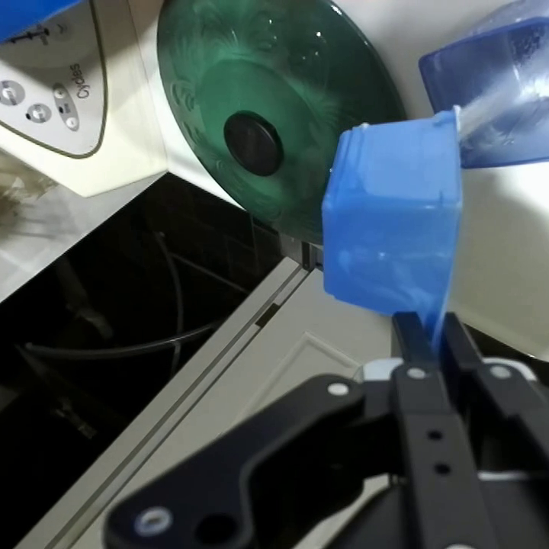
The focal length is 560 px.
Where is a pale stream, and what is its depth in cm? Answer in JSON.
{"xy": [485, 107], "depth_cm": 26.6}
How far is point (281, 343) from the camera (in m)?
1.653
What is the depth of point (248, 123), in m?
0.418
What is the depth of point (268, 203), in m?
0.493
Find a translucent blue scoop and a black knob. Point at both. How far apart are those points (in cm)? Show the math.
Translucent blue scoop: pixel (393, 206), depth ≈ 15.6 cm
Black knob: pixel (254, 142), depth ≈ 42.6 cm
Gap across the image ≈ 11.2 cm
Depth gap = 42.6 - 15.6 = 27.0 cm
Distance = sqrt(gap across the image^2 + depth gap^2) = sqrt(11.2^2 + 27.0^2) = 29.2 cm
